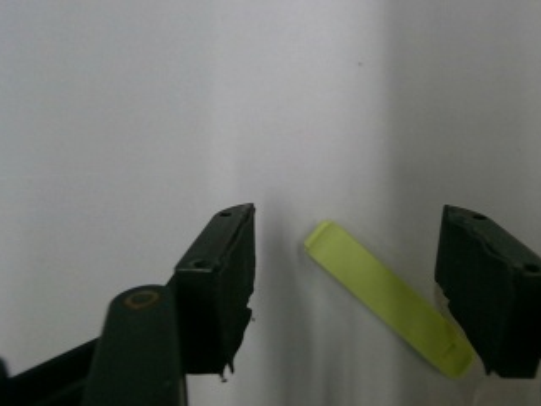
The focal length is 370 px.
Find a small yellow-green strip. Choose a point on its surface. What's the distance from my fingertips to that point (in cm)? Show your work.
Where the fingertips would meet: pixel (339, 224), depth: about 11.2 cm
Small yellow-green strip: pixel (387, 298), depth: about 11.5 cm
Ahead = object depth - fingertip depth = 11.5 - 11.2 = 0.3 cm
Right of the fingertips: about 1.5 cm
Down from the fingertips: about 2.3 cm
Straight-line distance = sqrt(ahead^2 + right^2 + down^2) = sqrt(0.3^2 + 1.5^2 + 2.3^2) = 2.8 cm
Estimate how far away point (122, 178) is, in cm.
12.0
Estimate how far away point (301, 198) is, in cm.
12.4
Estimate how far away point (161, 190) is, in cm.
12.1
